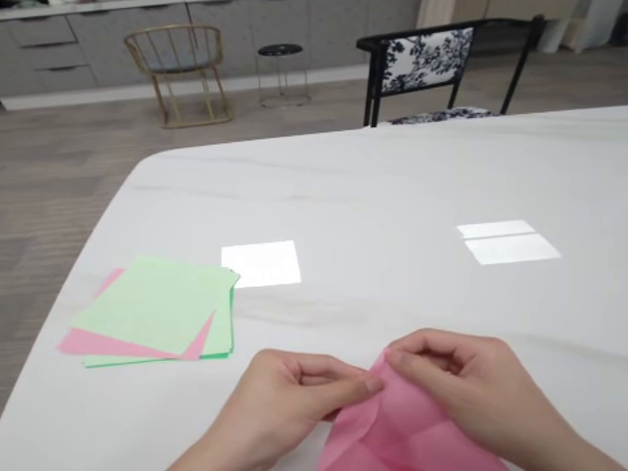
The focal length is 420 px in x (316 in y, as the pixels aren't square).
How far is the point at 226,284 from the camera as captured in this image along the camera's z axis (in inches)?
18.78

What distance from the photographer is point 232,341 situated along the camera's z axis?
1.356 ft

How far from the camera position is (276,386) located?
0.266 m

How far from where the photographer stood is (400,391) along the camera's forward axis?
294mm

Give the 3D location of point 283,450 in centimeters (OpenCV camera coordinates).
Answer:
(-1.9, 16.6, 24.1)

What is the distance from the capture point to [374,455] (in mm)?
290

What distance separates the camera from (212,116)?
288.8 cm

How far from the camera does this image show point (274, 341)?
0.400 m

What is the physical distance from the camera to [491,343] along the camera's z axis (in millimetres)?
282

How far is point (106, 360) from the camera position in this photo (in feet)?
1.291
